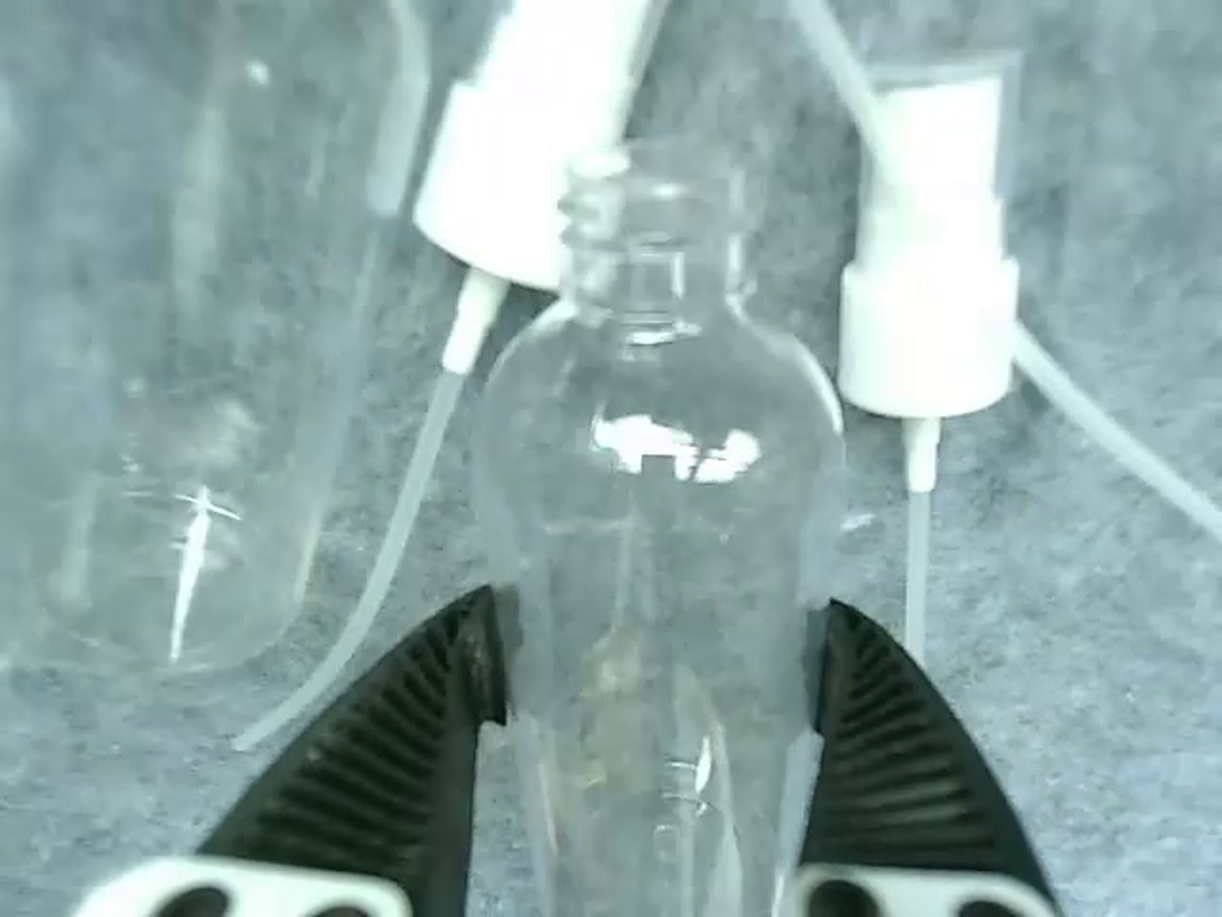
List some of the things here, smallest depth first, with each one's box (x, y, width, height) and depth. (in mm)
1. white spray pump: [233, 0, 435, 751], 99 mm
2. white spray pump: [838, 57, 182, 602], 108 mm

